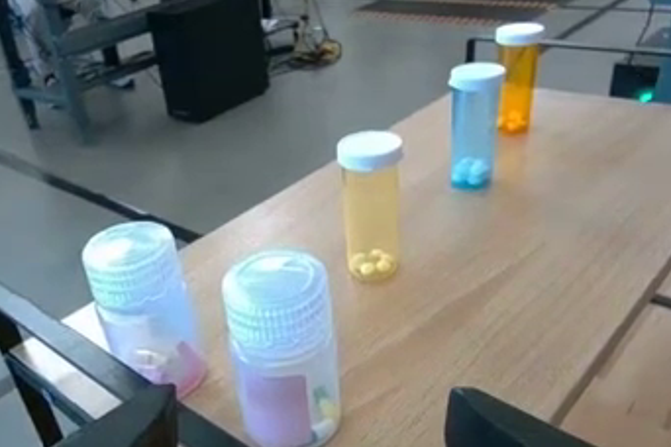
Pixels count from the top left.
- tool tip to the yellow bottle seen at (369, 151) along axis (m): 0.170
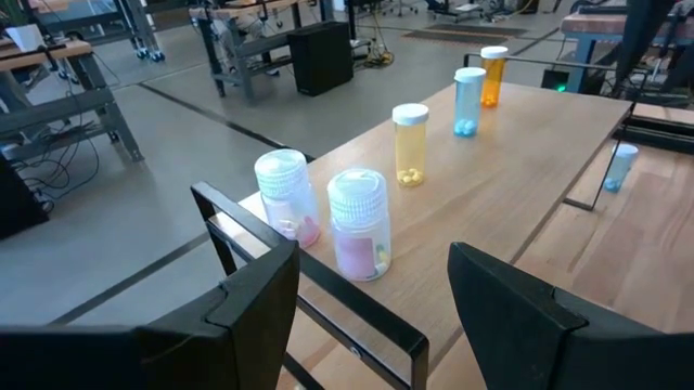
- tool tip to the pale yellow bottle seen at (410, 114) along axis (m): 0.171
